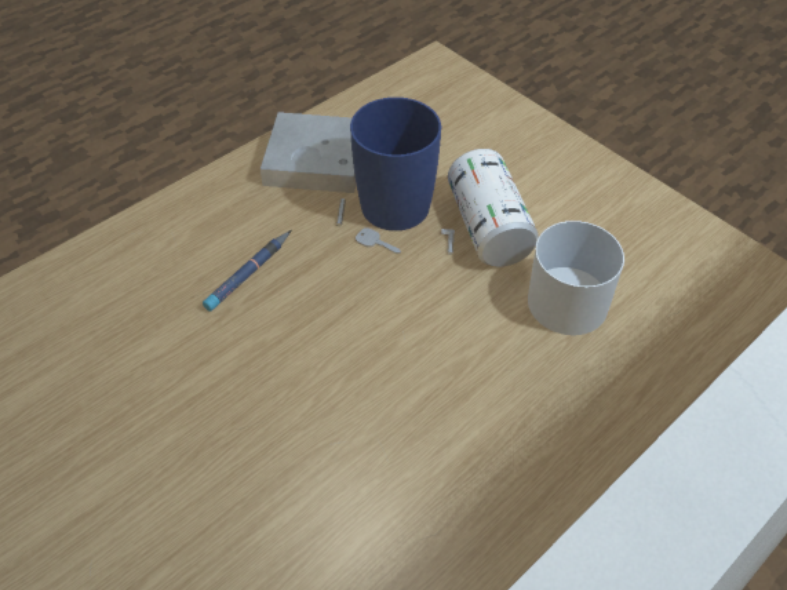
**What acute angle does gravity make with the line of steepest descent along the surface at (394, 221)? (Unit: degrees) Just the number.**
7

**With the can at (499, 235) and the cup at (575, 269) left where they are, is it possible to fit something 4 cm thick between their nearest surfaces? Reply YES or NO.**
NO

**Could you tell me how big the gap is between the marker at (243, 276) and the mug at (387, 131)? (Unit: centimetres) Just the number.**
8

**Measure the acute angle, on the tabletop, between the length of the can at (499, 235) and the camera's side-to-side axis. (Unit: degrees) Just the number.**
77

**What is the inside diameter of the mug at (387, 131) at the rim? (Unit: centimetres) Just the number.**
9

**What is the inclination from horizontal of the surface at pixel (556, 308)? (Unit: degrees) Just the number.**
89

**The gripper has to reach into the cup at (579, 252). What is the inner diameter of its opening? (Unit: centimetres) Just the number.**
8

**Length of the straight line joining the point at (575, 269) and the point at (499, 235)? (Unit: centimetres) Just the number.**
10

